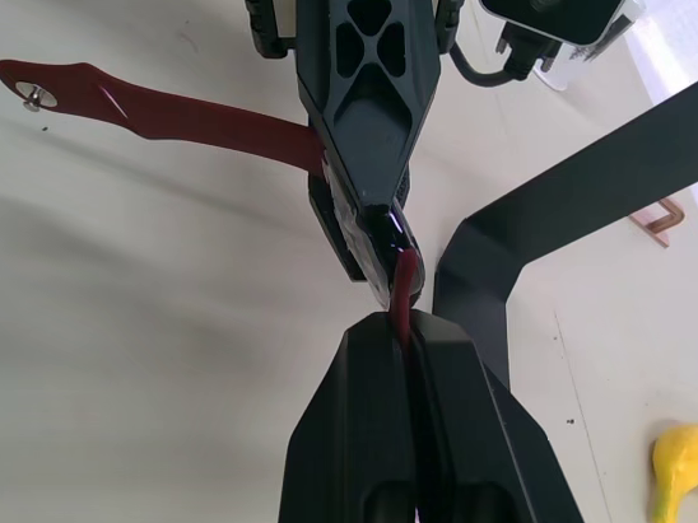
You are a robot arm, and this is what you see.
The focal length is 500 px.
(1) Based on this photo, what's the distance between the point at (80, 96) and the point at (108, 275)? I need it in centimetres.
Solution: About 6.3cm apart.
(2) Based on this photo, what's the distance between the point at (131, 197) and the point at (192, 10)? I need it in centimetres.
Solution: About 10.9cm apart.
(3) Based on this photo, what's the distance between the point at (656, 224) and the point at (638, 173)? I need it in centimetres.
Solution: About 29.8cm apart.
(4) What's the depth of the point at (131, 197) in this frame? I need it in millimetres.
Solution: Approximately 175mm.
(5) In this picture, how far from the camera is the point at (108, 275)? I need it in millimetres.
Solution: 159mm.
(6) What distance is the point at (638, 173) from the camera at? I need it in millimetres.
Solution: It's roughly 213mm from the lens.
